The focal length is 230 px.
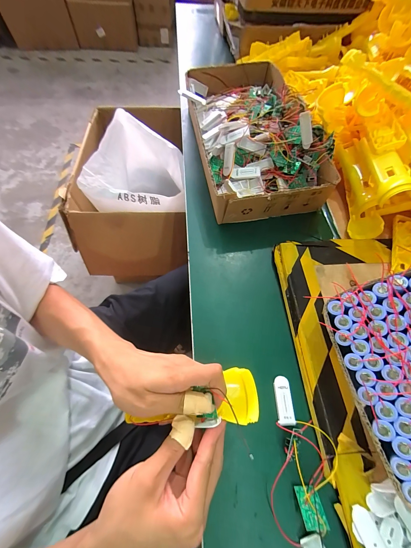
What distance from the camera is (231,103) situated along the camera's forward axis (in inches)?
20.57

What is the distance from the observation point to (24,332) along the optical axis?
0.307m

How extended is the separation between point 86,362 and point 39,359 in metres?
0.119

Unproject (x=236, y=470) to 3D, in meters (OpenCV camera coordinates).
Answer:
(0.038, 0.237, 0.266)

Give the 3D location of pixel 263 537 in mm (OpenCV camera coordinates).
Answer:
(63, 287, 238)

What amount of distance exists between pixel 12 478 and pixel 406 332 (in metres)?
0.485

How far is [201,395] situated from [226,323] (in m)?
0.142

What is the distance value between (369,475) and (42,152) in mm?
2189

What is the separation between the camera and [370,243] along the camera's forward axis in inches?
16.25

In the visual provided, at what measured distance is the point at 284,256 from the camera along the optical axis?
396 millimetres

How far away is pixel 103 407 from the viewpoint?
0.389 metres

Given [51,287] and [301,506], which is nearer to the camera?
[301,506]

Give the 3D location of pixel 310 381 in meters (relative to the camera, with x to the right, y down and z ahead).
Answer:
(0.144, 0.149, 0.308)

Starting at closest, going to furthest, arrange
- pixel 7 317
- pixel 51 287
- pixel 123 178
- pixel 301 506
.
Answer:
pixel 301 506, pixel 7 317, pixel 51 287, pixel 123 178

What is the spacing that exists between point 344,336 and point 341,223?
0.901 ft

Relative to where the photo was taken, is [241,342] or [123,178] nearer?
[241,342]

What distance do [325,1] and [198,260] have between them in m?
0.798

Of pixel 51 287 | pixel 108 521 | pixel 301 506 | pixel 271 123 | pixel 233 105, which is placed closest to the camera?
pixel 108 521

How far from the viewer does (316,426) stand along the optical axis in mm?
282

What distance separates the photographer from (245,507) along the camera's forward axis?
0.248m

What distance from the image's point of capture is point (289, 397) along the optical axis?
29.9cm

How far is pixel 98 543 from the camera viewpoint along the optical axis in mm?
175

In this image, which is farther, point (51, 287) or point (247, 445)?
point (51, 287)
